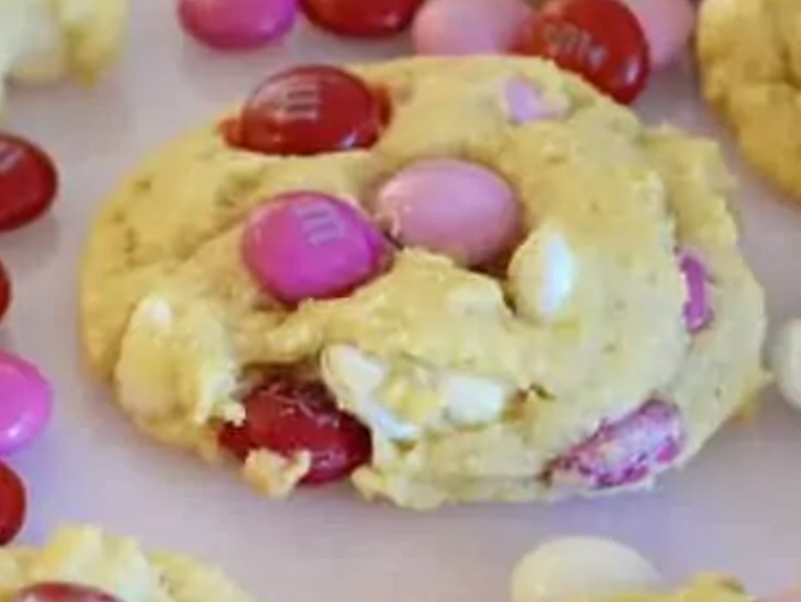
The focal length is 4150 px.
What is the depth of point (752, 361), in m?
0.36
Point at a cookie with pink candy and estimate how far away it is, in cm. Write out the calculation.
Pixel: (426, 287)
Edges: (81, 281), (758, 294)
Span in the image = sqrt((758 - 81)^2 + (294 - 281)^2) = 677 px
Actual span ≈ 5.9 cm
Distance = focal length * actual span / span in the image = 4150 * 5.9 / 677 = 36.2 cm
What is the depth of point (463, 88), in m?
0.38
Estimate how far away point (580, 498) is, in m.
0.36
